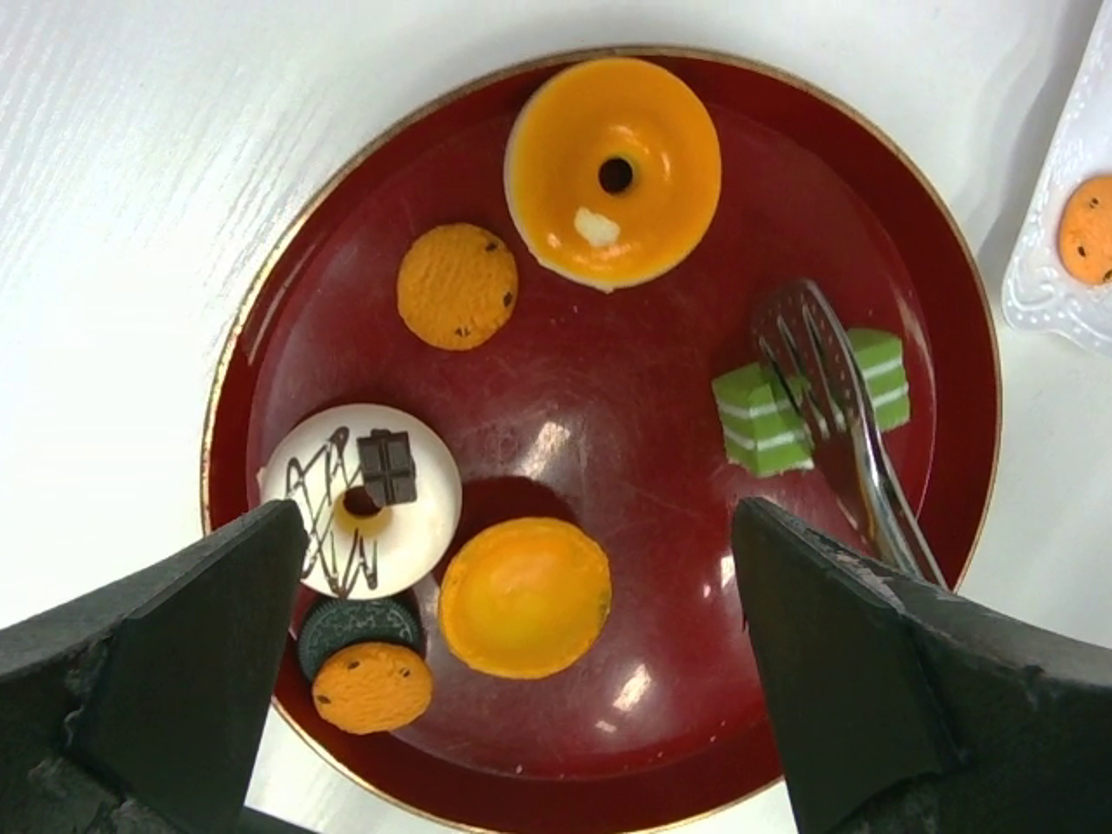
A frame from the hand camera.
**Question:** From this photo, how wide is the plain orange disc at pixel (523, 596)? Tell me briefly.
**Answer:** Around 63 mm across.

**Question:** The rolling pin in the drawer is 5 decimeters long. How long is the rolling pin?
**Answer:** The rolling pin is 5 decimeters long.

**Question:** Estimate the small chip cookie at pixel (457, 287)'s real width, not how big it looks in the image. Tell me briefly.
**Answer:** Just about 41 mm.

**Question:** If I'm looking through this camera, how far away is the plain orange disc at pixel (523, 596)? Tell me briefly.
**Answer:** Looks like 266 mm.

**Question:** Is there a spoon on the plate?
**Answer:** No, the utensil on the plate is a fork.

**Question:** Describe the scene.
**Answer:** A dark red plate with a gold-coloured rim sits on a white surface, holding toy-like donuts, cookies, green-and-white striped pieces and a metal fork. Two dark gripper fingers reach in from the bottom corners. Part of a white tray with another orange cookie shows at the right edge.

